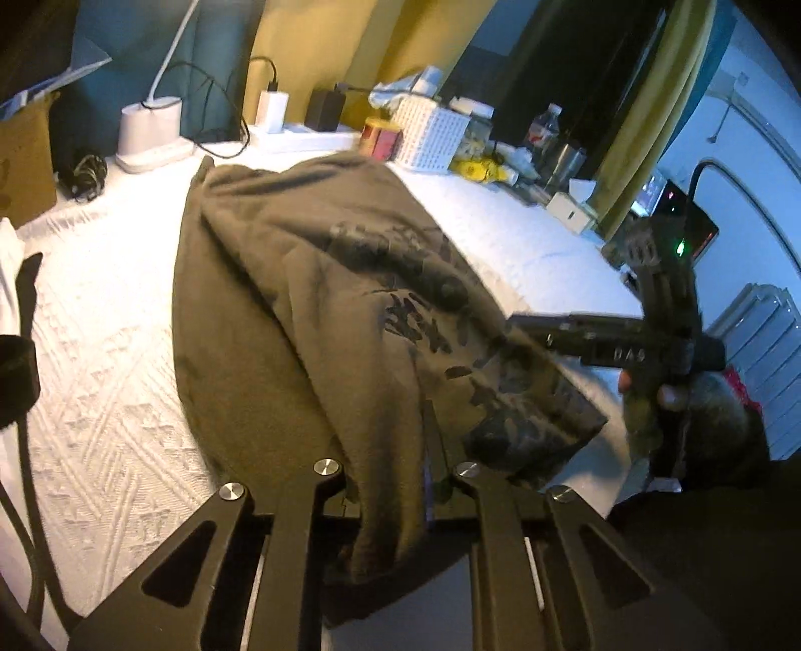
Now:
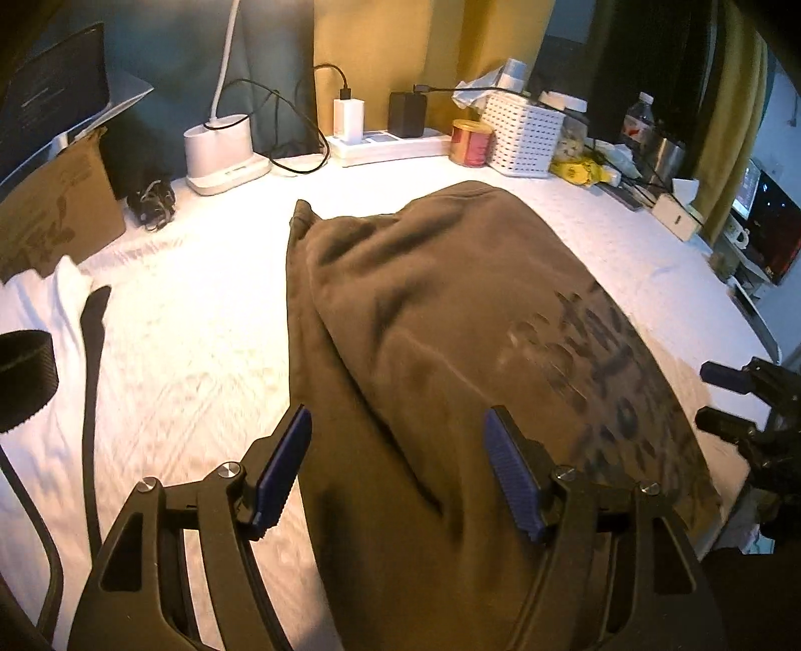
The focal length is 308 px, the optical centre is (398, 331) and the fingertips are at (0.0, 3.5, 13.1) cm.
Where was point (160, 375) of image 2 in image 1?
[92, 332]
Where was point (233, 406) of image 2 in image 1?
[164, 354]
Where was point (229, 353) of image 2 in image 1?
[159, 307]
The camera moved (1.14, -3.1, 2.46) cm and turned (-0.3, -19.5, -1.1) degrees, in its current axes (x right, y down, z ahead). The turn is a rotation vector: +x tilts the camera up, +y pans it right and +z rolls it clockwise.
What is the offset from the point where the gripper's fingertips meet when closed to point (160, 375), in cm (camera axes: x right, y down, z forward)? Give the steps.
Same point in image 1: (92, 332)
Lens distortion: too large to triangulate
Depth by eye ≈ 14.7 cm
Right of the camera ≈ -14.8 cm
Down from the camera ≈ 2.7 cm
From the fingertips = (right, down, depth) − fingertips = (-14.8, 2.7, 14.7) − (0.0, 3.5, 13.1) = (-14.8, -0.8, 1.6) cm
Would the fingertips close on that exact spot? no
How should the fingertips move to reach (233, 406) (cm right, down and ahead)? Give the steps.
Same point in image 1: (164, 354)
Lens distortion: too large to triangulate
Depth by eye ≈ 14.5 cm
Right of the camera ≈ -8.9 cm
Down from the camera ≈ 4.1 cm
From the fingertips = (right, down, depth) − fingertips = (-8.9, 4.1, 14.5) − (0.0, 3.5, 13.1) = (-8.9, 0.6, 1.4) cm
Would the fingertips close on that exact spot? no
